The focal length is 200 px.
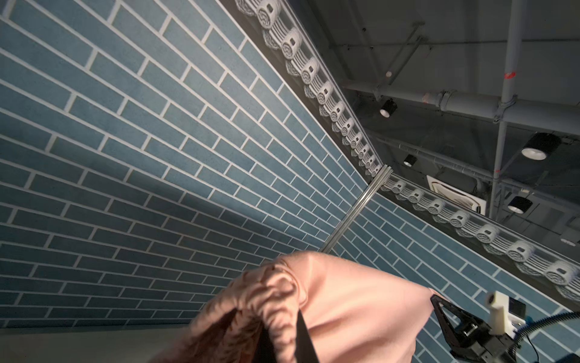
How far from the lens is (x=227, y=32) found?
40.1cm

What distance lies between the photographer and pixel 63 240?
439 millimetres

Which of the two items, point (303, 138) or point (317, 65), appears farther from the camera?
point (303, 138)

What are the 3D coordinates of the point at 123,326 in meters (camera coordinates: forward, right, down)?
(0.629, -0.495, 0.376)

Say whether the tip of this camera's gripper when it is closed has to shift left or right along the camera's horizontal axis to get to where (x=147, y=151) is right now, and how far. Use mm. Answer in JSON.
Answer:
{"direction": "left", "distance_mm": 288}

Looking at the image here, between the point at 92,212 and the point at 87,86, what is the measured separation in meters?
0.242

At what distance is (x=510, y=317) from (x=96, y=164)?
827 mm

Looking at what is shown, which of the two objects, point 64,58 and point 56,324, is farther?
point 56,324

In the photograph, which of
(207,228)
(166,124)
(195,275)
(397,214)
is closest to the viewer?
(166,124)

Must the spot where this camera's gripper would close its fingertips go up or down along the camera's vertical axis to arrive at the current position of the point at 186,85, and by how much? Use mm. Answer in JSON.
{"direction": "up", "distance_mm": 261}

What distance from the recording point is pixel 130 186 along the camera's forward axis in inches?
17.75

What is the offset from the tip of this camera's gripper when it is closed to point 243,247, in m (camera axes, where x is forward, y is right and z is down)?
(0.644, -0.143, 0.123)

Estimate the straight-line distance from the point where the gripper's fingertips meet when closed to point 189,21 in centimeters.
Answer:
47.2

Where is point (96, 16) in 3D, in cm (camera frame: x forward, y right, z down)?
(31.1, -28.4, -25.8)

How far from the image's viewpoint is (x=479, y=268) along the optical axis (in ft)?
2.093

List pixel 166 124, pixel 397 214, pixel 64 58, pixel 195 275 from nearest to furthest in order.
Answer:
pixel 64 58 → pixel 166 124 → pixel 195 275 → pixel 397 214

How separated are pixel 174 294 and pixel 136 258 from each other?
0.205m

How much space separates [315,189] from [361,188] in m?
0.278

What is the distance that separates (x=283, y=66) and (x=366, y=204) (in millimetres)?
683

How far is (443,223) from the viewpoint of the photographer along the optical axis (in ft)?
2.424

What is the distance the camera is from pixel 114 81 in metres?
0.354

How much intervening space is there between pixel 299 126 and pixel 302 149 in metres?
0.072

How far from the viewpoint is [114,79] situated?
35.3cm

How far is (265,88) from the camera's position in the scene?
0.494 meters

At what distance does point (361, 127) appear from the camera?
0.724 m

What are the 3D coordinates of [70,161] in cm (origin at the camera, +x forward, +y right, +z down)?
(37.7, -39.5, -6.2)

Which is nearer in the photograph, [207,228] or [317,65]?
[317,65]
